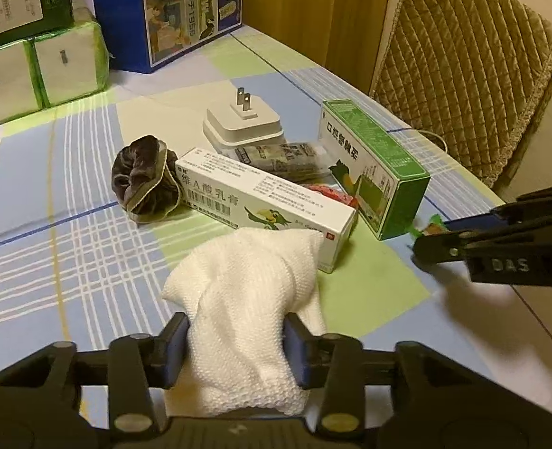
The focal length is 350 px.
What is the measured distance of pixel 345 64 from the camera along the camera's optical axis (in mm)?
899

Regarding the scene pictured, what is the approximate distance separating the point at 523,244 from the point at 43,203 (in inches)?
13.00

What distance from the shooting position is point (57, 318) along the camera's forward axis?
0.184 metres

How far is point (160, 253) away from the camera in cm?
23.0

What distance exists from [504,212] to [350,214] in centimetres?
10.9

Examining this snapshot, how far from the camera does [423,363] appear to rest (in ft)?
0.270

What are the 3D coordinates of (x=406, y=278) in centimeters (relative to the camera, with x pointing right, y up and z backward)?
(9.1, -3.7, -23.4)

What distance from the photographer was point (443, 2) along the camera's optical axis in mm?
629

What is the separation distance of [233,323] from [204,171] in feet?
0.414

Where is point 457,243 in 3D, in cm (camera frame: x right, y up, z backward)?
(10.8, -1.0, -19.0)

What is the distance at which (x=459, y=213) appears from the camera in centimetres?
29.3

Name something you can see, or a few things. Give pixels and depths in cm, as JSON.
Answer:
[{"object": "white knitted cloth", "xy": [247, 276], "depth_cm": 15.2}, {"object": "white plug adapter", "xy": [242, 124], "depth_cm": 29.8}, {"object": "checked tablecloth", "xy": [57, 243], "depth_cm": 22.4}, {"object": "dark sachet", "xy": [280, 157], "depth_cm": 28.2}, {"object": "quilted chair", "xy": [470, 77], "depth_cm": 65.0}, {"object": "dark scrunchie", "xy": [145, 186], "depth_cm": 22.7}]

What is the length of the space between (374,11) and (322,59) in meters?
0.220

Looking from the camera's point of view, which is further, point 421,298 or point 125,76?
point 125,76

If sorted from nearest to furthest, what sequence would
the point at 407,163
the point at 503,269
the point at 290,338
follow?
the point at 290,338, the point at 503,269, the point at 407,163

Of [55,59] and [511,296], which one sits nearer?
[511,296]

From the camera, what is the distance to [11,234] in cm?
22.3

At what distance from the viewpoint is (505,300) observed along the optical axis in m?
0.226
